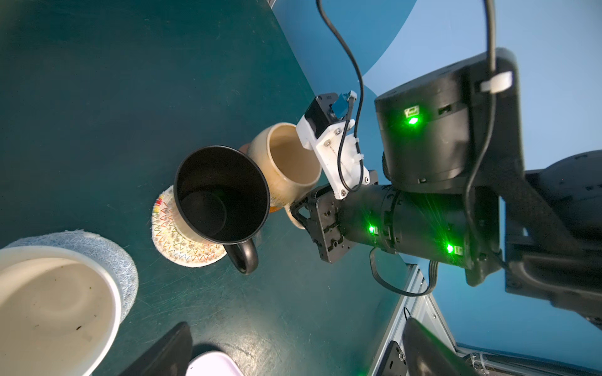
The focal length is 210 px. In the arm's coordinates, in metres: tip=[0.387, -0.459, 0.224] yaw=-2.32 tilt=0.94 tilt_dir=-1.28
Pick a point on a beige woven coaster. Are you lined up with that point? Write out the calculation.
Beige woven coaster: pixel (182, 240)
Spot straight below the gripper: (196, 294)
Error right in the image ≈ -0.024 m
Error up in the image ≈ 0.058 m
Image right, in the arm's axes = (cos(yaw), sin(yaw)) = (cos(-2.32), sin(-2.32)) = (-0.681, -0.732)
Image up, in the arm's axes = (-sin(yaw), cos(yaw)) = (0.732, -0.681)
Move = error right × image right + error up × image up = -0.024 × (-0.681, -0.732) + 0.058 × (0.732, -0.681) = (0.059, -0.022) m
New position = tip + move = (0.387, -0.459) + (0.059, -0.022) = (0.446, -0.481) m
Distance to move = √(0.059² + (-0.022)²) = 0.063 m
Lined up (within 0.02 m)? 0.063 ≥ 0.02, so no
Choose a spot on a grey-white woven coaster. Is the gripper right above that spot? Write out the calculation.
Grey-white woven coaster: pixel (97, 248)
Spot straight below the gripper: (196, 294)
Error right in the image ≈ -0.099 m
Error up in the image ≈ 0.046 m
Image right, in the arm's axes = (cos(yaw), sin(yaw)) = (cos(-2.32), sin(-2.32)) = (-0.681, -0.732)
Image up, in the arm's axes = (-sin(yaw), cos(yaw)) = (0.732, -0.681)
Move = error right × image right + error up × image up = -0.099 × (-0.681, -0.732) + 0.046 × (0.732, -0.681) = (0.101, 0.041) m
New position = tip + move = (0.387, -0.459) + (0.101, 0.041) = (0.488, -0.418) m
Distance to move = √(0.101² + 0.041²) = 0.109 m
Lined up (within 0.02 m)? 0.109 ≥ 0.02, so no
